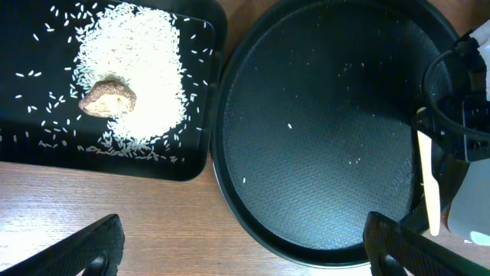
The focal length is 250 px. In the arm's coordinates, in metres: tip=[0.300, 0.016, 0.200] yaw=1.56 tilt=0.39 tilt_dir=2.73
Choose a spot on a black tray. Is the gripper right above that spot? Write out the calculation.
Black tray: pixel (44, 56)
Going straight down, the gripper lands at: (218, 150)
Offset right in the picture: about -0.181 m
Offset up in the picture: about 0.101 m
Picture right, in the arm's axes = (cos(yaw), sin(yaw)) = (cos(1.56), sin(1.56)) = (0.011, 1.000)
Picture up, in the arm's axes = (-sin(yaw), cos(yaw)) = (-1.000, 0.011)
Move = offset right * picture right + offset up * picture up = -0.181 * (0.011, 1.000) + 0.101 * (-1.000, 0.011) = (-0.103, -0.180) m
New position = tip + move = (0.300, 0.016) + (-0.103, -0.180) = (0.197, -0.164) m
Length of the move = sqrt((-0.103)^2 + (-0.180)^2) = 0.207 m
Lined up (within 0.02 m)? 0.207 >= 0.02, so no
